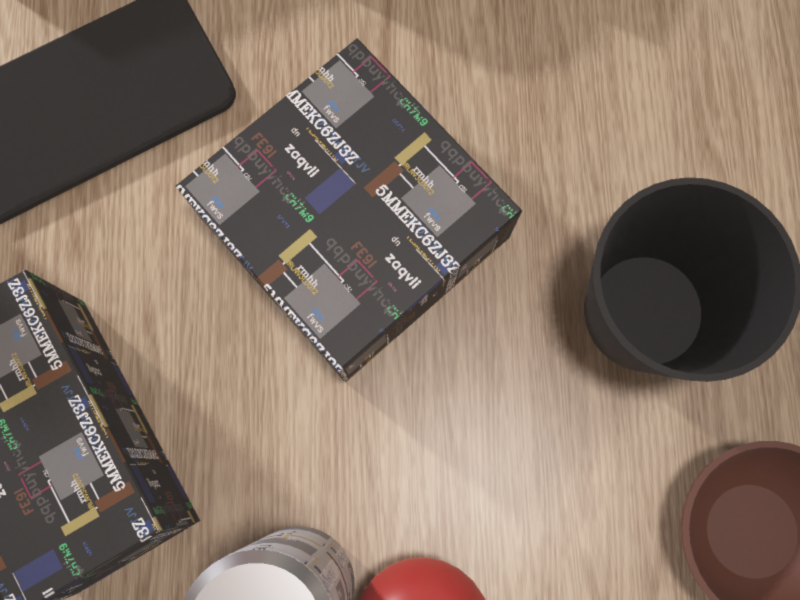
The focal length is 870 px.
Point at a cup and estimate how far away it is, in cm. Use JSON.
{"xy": [692, 282], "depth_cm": 43.7}
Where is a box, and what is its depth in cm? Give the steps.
Position in the image: (351, 207)
Opposite edges: (260, 284), (440, 125)
Size in pixels = sqrt((440 - 260)**2 + (284 - 125)**2) = 240 px
Actual size ~ 11.2 cm
Depth = focal length * actual size / size in pixels = 870 * 11.2 / 240 = 40.6 cm
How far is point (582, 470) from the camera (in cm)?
42.3
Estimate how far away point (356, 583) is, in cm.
41.3
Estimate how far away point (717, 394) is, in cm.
43.1
